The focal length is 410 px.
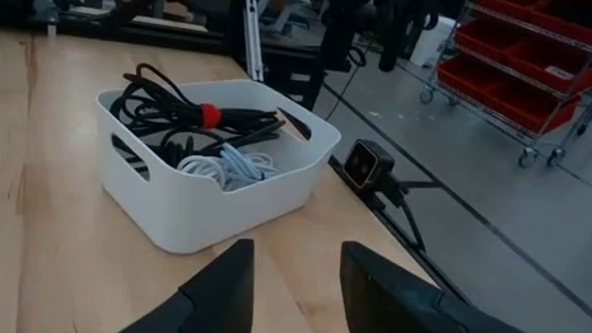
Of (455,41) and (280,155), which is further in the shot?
(455,41)

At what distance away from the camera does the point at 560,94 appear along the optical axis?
130.61 inches

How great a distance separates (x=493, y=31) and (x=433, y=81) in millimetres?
663

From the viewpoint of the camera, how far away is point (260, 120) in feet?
1.415

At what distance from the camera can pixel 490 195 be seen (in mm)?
2760

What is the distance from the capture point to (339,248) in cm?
40.1

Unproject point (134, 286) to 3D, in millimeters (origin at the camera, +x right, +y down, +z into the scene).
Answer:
(-117, 87, 286)

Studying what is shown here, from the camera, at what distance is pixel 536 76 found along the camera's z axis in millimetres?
3420

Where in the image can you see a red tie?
(210, 115)

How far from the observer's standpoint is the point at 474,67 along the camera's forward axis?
3.997m

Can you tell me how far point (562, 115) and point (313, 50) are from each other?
3.273 metres

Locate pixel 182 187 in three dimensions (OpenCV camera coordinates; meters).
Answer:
(-0.081, 0.015, 0.288)

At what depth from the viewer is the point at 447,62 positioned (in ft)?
13.373

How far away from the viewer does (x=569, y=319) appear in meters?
1.906

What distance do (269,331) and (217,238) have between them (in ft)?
0.291

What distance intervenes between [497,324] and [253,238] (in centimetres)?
31.5

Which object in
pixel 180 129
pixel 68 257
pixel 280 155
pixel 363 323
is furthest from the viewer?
pixel 280 155

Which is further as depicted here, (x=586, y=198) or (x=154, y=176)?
(x=586, y=198)
